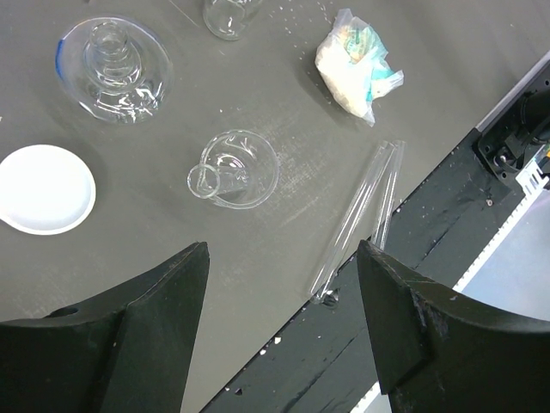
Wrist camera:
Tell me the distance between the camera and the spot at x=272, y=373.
31.6 cm

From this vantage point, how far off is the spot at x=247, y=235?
31.3 cm

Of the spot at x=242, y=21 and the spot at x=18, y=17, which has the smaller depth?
the spot at x=18, y=17

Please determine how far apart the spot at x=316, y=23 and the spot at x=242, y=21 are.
7.8 cm

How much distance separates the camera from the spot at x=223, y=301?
30.5 cm

